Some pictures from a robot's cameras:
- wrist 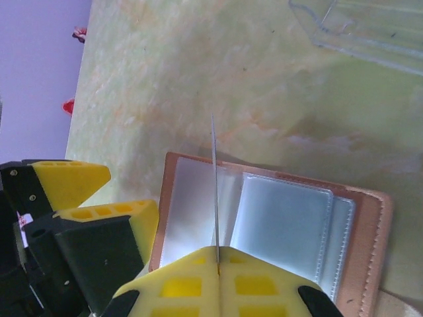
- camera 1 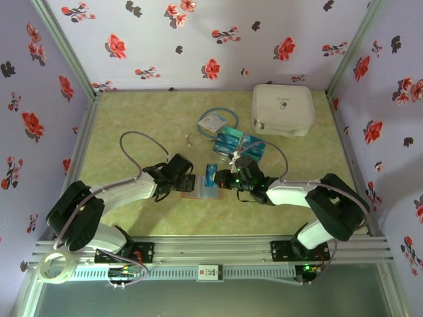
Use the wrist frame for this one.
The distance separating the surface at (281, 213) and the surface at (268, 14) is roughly 13 cm.
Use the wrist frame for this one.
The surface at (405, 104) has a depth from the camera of 11 cm.
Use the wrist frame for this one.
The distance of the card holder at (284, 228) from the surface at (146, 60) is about 26 cm.
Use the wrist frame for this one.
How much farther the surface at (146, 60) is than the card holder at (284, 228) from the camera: 17 cm.
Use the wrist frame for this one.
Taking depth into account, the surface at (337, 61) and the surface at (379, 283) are 11 cm apart.
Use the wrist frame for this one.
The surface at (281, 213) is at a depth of 14 cm.
